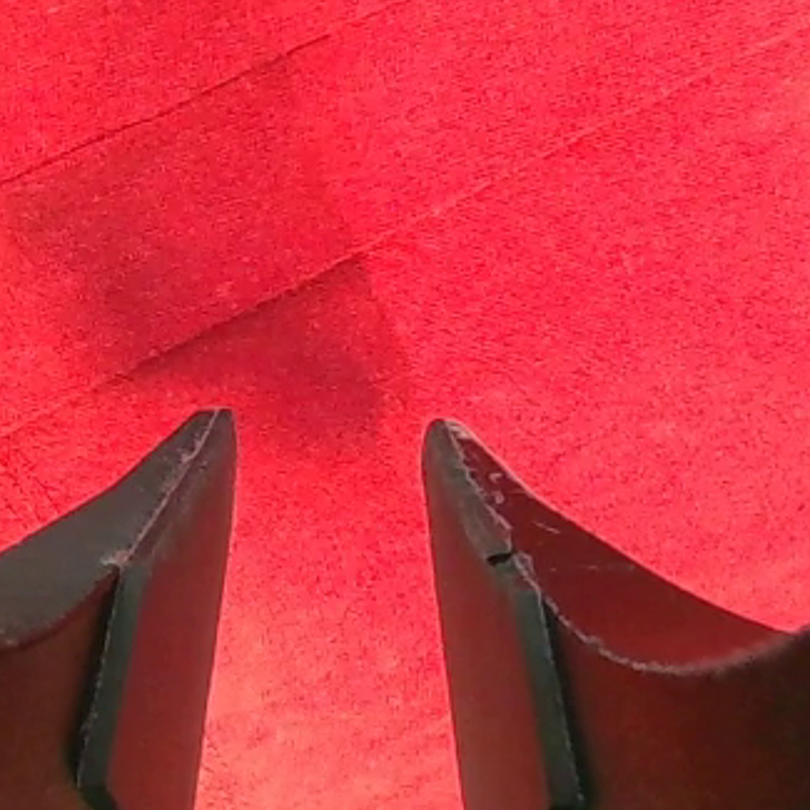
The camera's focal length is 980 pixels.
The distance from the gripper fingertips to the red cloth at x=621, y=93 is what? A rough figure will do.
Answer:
Roughly 7 cm.
